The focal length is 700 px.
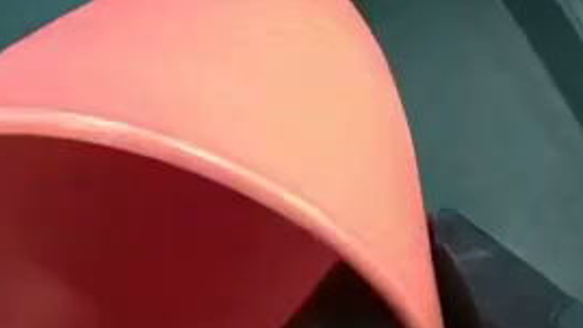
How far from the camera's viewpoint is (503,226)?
9.07 inches

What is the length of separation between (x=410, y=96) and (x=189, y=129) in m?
0.155

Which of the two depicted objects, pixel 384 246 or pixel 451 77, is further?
pixel 451 77

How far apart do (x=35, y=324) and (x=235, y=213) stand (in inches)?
1.69

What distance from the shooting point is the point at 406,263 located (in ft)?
0.245

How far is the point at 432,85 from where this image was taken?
0.213 meters

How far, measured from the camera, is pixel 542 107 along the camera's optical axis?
21.3cm

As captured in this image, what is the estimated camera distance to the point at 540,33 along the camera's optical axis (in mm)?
199

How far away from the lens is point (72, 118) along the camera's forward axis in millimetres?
66

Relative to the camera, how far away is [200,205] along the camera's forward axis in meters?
0.149

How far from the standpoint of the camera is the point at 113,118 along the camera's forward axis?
0.066 meters

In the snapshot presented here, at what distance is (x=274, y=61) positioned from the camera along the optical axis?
3.73 inches

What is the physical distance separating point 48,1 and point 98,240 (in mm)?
105

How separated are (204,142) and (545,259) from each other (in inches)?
7.68

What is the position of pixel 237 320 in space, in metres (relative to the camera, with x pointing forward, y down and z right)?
(0.138, 0.030, -0.010)

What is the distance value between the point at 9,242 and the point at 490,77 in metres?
0.144

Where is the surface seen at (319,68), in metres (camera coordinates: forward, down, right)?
(0.103, -0.014, 0.004)

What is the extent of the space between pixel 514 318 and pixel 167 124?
39mm

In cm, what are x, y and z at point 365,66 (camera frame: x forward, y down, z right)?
(12.2, -1.7, 1.3)

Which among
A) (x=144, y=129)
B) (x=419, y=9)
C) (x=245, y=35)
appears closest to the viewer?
(x=144, y=129)

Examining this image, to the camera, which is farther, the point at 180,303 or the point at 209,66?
the point at 180,303

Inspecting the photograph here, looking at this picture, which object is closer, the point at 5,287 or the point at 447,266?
the point at 447,266

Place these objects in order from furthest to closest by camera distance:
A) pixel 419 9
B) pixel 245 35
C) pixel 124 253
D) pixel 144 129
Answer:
1. pixel 419 9
2. pixel 124 253
3. pixel 245 35
4. pixel 144 129
